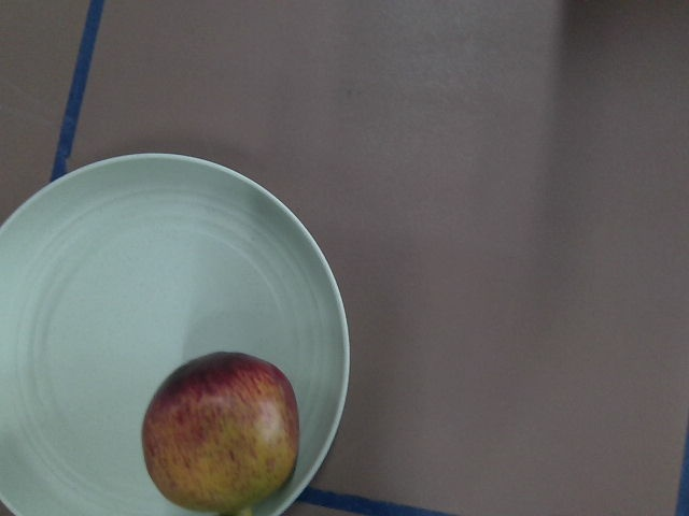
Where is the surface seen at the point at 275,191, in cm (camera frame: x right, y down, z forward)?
(-4.3, -4.0, 30.5)

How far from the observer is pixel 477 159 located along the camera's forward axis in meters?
0.297

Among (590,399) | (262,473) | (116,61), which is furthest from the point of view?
(116,61)

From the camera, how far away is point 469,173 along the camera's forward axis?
0.975 ft

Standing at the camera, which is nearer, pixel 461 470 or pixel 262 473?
pixel 262 473

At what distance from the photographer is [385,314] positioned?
11.63 inches

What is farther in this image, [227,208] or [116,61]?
[116,61]

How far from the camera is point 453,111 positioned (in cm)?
30.0

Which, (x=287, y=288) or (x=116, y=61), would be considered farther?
(x=116, y=61)

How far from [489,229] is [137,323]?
0.217 metres

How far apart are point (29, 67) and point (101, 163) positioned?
107mm

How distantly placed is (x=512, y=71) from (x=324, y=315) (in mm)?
184

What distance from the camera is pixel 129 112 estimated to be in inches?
12.47

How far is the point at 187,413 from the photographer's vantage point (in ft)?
0.745

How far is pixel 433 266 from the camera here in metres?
0.295

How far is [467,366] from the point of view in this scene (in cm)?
29.0

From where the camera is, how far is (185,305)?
0.977ft

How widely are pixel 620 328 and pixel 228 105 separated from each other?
0.269 meters

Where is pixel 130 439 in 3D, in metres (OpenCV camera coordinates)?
(-0.127, 0.108, 0.293)

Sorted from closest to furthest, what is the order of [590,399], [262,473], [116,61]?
[262,473] → [590,399] → [116,61]

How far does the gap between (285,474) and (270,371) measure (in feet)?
0.164

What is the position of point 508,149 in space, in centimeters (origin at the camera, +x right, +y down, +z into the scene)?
(9.7, -6.3, 29.6)

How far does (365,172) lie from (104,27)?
0.196 meters
